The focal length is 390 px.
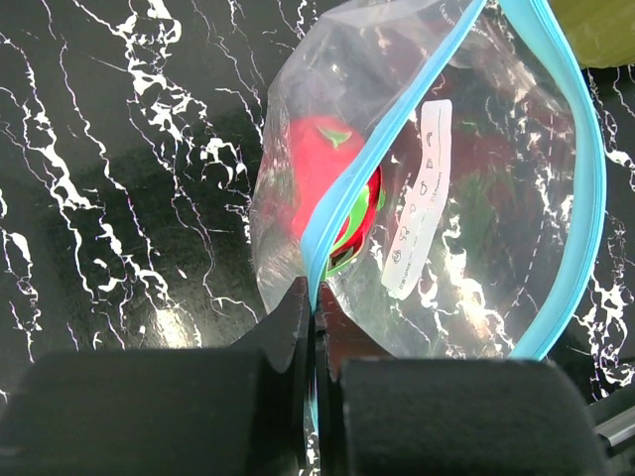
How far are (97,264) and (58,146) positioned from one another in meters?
0.11

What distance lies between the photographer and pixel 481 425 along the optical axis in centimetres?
3.2

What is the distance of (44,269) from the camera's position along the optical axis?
0.33 metres

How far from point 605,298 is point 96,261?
1.670 ft

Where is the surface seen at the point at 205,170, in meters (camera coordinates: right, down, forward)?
(-0.102, -0.064, 0.348)

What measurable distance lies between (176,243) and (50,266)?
106 mm

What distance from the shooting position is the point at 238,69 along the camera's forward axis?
1.158 ft

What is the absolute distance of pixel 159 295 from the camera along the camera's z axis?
0.34 meters

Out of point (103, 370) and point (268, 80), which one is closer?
point (103, 370)

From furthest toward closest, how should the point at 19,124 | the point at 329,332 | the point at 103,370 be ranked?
the point at 19,124, the point at 329,332, the point at 103,370

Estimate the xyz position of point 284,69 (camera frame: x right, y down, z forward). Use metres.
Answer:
(-0.031, -0.156, 0.349)

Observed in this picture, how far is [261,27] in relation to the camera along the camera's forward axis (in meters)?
0.36

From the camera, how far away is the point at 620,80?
16.38 inches

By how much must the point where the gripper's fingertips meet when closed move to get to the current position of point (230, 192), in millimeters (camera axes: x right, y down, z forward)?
(-78, -64, 202)

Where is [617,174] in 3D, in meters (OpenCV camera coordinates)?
(0.324, -0.073, 0.415)

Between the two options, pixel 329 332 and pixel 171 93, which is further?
pixel 171 93

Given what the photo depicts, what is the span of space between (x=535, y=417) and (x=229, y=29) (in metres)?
0.40

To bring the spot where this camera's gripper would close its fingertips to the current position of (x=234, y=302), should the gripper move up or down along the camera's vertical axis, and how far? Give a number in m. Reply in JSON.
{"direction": "down", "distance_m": 0.036}

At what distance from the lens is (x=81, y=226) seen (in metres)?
0.33

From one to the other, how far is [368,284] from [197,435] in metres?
0.33

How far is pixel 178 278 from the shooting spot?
0.34 m

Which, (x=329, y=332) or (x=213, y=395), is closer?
(x=213, y=395)

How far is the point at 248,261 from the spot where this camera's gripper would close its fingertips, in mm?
212

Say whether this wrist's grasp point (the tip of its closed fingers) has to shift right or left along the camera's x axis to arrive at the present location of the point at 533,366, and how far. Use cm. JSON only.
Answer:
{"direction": "right", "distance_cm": 2.1}

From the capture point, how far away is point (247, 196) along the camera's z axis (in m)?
0.35

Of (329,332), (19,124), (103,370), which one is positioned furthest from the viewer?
(19,124)
